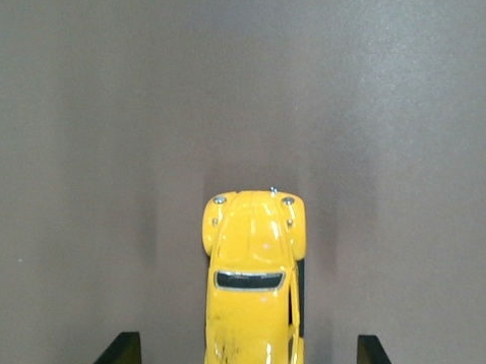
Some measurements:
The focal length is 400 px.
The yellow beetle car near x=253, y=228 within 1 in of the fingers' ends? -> No
